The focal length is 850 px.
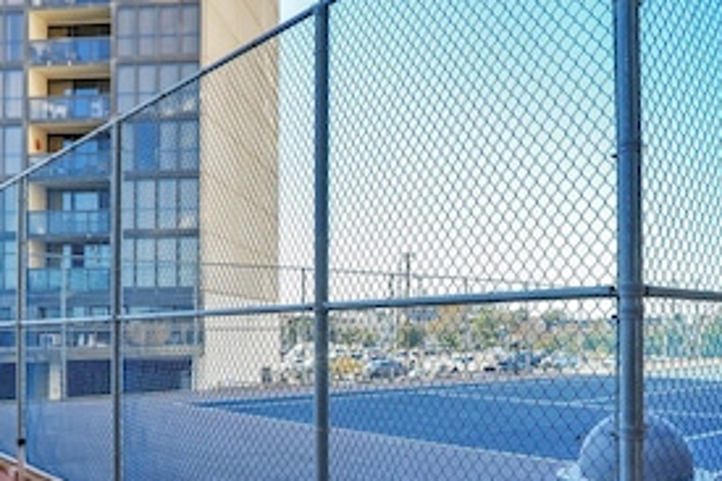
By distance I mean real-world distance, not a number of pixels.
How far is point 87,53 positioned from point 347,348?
1449 inches

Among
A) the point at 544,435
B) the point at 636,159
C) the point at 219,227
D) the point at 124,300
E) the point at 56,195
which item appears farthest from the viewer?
the point at 56,195

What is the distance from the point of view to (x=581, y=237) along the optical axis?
326 cm

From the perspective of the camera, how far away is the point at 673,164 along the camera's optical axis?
3.55 metres

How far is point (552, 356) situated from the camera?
173 inches

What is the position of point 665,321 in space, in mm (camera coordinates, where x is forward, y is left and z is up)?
(3765, -1382, -373)

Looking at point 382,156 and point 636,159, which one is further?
point 382,156

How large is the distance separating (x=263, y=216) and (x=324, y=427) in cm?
552

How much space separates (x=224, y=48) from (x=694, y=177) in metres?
36.8

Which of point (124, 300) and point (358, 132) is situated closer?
point (358, 132)

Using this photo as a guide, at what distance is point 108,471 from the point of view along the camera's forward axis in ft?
26.6

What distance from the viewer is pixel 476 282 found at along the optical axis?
4394mm

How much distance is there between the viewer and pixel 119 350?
668 cm

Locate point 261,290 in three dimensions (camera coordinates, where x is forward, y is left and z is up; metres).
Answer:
(10.69, 1.22, -0.65)

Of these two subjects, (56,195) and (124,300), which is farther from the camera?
(56,195)

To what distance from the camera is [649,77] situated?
3.31m

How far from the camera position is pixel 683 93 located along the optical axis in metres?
3.66

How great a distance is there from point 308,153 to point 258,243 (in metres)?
5.66

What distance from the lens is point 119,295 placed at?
267 inches

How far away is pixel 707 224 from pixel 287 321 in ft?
13.7

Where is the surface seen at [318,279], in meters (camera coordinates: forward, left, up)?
(4.52, 0.21, -0.22)

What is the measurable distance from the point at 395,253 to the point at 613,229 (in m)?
1.52

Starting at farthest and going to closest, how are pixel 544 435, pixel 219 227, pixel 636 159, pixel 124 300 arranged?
pixel 219 227 > pixel 544 435 > pixel 124 300 > pixel 636 159
